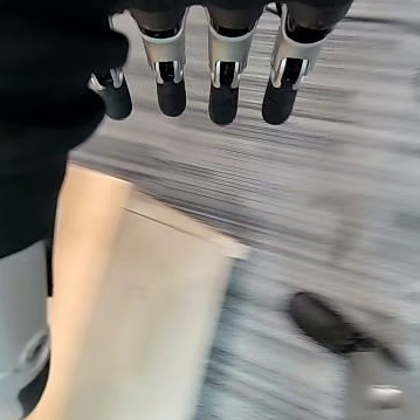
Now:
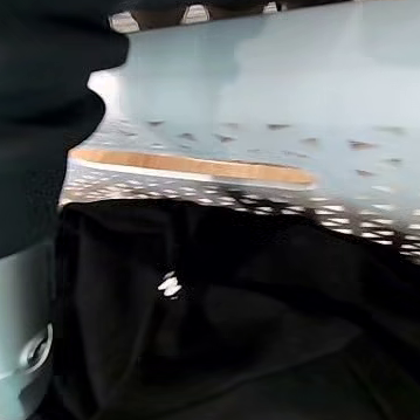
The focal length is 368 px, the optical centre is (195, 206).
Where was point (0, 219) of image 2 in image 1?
on the gripper
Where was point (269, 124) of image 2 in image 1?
out of view
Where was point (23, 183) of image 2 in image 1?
on the gripper
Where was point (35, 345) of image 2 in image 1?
on the gripper
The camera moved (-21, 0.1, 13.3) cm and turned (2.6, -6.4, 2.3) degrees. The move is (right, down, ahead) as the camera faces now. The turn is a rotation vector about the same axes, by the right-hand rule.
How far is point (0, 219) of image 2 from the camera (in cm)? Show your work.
Same point in image 1: it moves with the camera, so can't triangulate
Depth by eye: about 5.5 cm
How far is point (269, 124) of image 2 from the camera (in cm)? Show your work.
Same point in image 1: out of view, so can't triangulate
Depth by eye: about 8.4 cm
